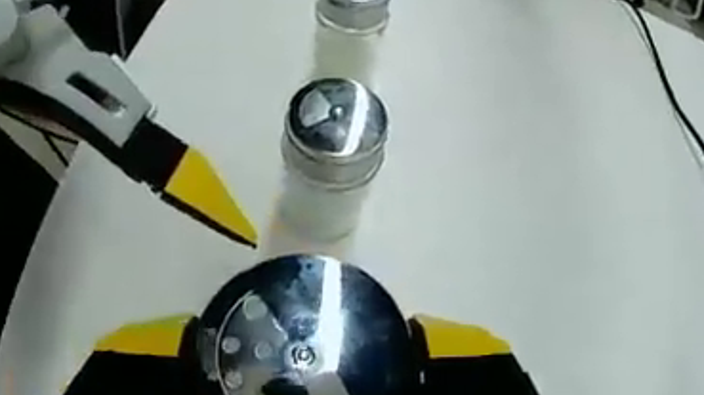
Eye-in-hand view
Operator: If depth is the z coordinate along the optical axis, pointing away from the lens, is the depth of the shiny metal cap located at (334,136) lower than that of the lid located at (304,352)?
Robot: No.
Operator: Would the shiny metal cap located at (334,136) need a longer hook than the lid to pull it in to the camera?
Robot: Yes.
